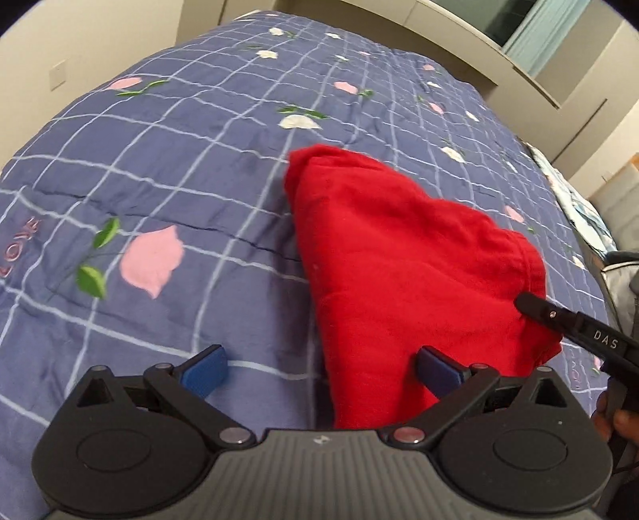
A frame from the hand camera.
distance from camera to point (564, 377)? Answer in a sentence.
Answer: I'd estimate 24.7 cm.
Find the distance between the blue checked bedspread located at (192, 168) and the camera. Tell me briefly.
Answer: Estimated at 22.0 cm.
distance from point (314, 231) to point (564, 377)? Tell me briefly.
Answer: Somewhere around 33.2 cm.
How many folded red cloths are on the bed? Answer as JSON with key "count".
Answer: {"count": 1}
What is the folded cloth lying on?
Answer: The folded cloth is lying on the bed.
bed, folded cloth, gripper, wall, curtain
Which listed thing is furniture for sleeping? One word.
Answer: Bed
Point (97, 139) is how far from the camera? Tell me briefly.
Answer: Close to 19.0 cm.
